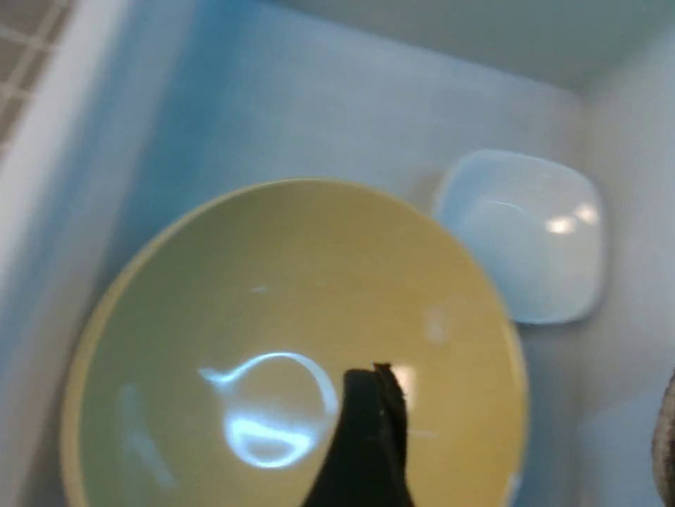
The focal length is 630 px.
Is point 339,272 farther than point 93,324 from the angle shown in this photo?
Yes

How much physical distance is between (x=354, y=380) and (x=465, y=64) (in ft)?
1.52

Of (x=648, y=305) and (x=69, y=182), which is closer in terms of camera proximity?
(x=69, y=182)

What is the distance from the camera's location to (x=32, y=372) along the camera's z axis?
0.28 metres

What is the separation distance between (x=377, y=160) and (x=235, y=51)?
135 millimetres

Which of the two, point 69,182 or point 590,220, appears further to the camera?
point 590,220

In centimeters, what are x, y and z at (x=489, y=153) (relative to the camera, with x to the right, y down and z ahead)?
(10.9, -7.2, 47.0)

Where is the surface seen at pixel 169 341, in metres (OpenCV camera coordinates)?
(-0.089, 0.047, 0.332)

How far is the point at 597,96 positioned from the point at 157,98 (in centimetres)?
34.7

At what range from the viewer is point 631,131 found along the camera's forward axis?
1.574 feet

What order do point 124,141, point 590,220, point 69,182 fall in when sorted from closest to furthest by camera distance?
point 69,182
point 124,141
point 590,220

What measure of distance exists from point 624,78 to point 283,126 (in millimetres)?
263

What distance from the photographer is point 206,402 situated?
0.35 meters

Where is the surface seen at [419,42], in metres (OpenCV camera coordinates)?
(0.064, -0.167, 0.512)

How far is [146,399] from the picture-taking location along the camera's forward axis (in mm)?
316

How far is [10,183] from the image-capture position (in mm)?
253

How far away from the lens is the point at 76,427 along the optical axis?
262 millimetres

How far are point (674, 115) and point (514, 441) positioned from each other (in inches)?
10.21

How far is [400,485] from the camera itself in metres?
0.09

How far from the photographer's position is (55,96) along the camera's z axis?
0.903ft

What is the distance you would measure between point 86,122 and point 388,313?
0.642ft

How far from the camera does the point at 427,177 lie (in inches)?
18.99

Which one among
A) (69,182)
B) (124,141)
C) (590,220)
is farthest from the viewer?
(590,220)
